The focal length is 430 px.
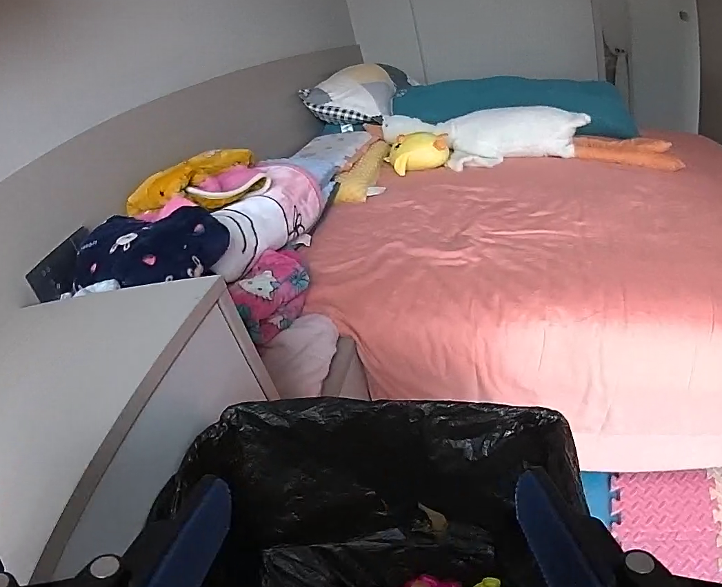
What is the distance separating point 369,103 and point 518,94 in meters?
0.616

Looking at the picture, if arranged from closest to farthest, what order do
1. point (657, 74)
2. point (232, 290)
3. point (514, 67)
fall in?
point (232, 290), point (514, 67), point (657, 74)

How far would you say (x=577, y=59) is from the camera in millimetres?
2226

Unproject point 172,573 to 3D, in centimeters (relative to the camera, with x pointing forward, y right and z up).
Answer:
(6.8, -4.1, -5.7)

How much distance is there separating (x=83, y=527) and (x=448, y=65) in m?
2.904

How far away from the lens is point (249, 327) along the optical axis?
0.706 metres

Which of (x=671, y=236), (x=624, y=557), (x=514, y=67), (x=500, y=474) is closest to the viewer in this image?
(x=624, y=557)

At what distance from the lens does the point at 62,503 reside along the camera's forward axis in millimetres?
215

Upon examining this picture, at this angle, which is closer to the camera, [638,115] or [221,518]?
[221,518]

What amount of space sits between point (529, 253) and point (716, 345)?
17.38 inches

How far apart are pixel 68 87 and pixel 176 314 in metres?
0.705

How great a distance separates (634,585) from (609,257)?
34.85 inches

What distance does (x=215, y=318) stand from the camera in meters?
0.410

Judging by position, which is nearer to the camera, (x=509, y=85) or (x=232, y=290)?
(x=232, y=290)

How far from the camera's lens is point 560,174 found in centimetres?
117.9

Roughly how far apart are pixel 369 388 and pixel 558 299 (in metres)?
0.407

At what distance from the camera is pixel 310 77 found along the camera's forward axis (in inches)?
70.79

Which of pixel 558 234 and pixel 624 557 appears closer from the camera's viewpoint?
pixel 624 557

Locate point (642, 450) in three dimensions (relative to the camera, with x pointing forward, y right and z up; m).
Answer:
(0.729, 0.620, -0.318)

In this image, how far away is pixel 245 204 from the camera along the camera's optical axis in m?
0.848

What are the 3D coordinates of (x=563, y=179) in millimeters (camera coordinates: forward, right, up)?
(1143, 599, 364)

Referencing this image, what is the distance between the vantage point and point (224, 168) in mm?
906

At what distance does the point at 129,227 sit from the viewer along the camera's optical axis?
658 millimetres
